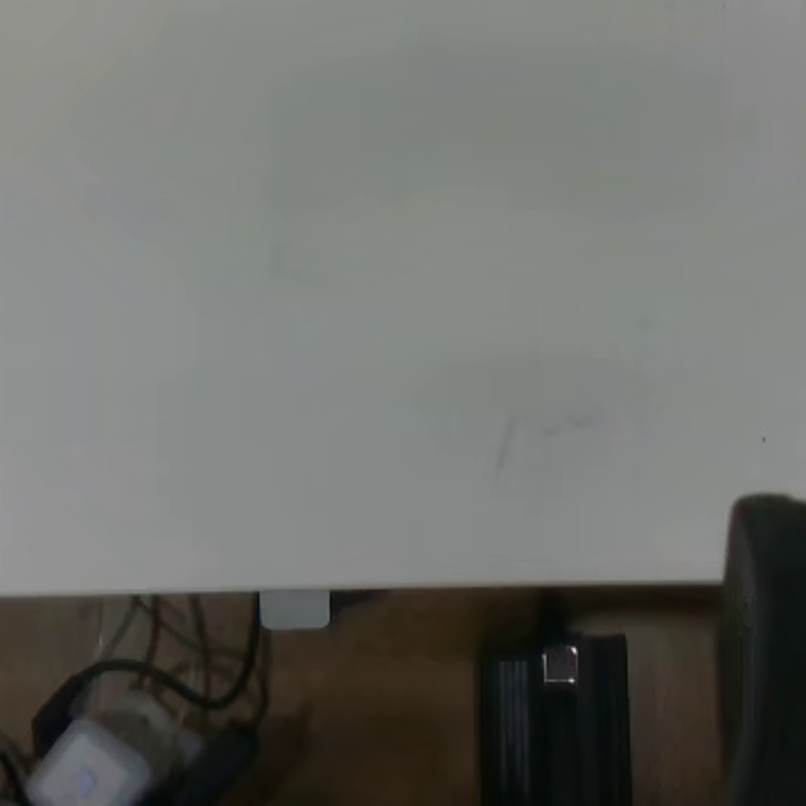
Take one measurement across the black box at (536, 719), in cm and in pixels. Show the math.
Physical span: about 12.3 cm
Edges: (482, 719), (628, 719)
Span in pixels = 628 - 482 = 146 px
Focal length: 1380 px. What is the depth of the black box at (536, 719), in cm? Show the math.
Distance = focal length * physical span / span in pixels = 1380 * 12.3 / 146 = 116.3 cm
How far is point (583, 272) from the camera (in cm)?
41.2
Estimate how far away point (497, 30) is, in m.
0.433
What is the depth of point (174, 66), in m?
0.435
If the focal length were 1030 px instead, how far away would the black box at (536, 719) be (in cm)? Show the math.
Distance = focal length * physical span / span in pixels = 1030 * 12.3 / 146 = 86.8 cm
